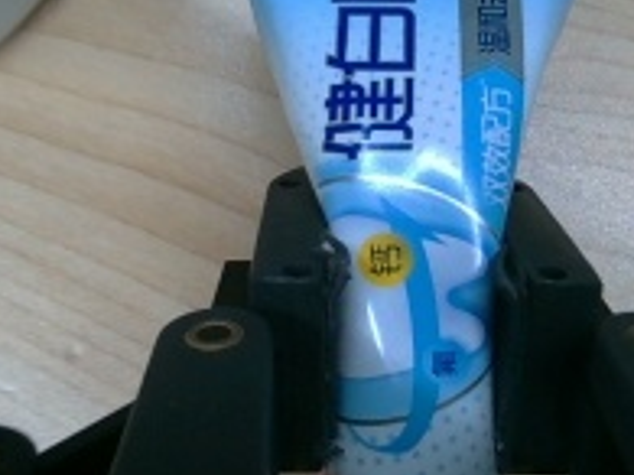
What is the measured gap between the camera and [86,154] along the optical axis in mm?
131

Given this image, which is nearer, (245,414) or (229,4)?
(245,414)

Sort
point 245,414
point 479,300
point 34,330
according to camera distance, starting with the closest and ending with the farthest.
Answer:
point 245,414
point 479,300
point 34,330

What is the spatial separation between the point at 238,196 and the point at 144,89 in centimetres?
2.8

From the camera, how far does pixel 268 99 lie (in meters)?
0.133

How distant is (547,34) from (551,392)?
0.141ft

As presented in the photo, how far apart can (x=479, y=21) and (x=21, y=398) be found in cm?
9.9

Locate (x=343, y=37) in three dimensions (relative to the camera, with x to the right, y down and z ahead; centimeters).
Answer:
(0.3, -2.4, 8.5)

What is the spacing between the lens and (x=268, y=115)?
13.2 centimetres

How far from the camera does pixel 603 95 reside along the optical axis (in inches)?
5.20

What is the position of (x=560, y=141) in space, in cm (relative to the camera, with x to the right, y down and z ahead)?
(4.6, -1.8, 13.1)

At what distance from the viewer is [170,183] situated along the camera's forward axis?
0.428 ft

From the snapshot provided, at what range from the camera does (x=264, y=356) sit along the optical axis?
2.77 inches

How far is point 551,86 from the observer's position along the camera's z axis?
13.3cm

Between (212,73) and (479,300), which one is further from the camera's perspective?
(212,73)

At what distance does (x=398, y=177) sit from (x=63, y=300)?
0.238ft

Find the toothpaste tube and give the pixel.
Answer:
(414, 118)

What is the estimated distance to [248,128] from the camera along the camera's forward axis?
0.132 meters
